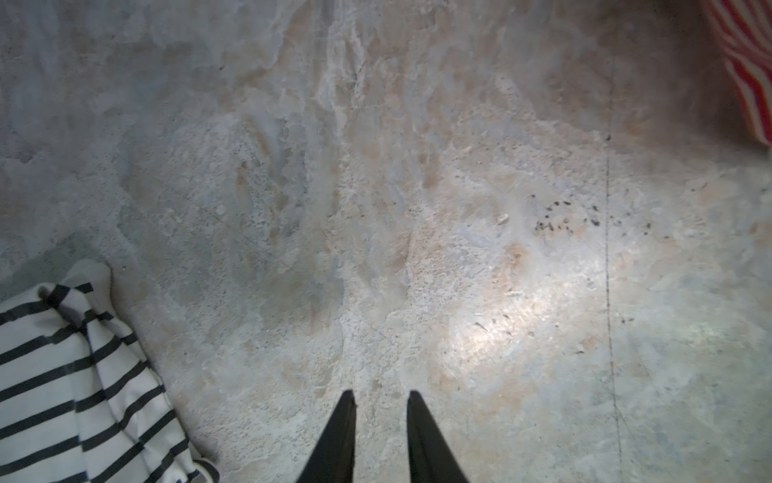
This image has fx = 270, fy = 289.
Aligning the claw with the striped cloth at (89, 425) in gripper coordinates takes 160 millimeters left and 60 millimeters down.
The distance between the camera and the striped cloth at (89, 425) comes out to 147 millimeters.
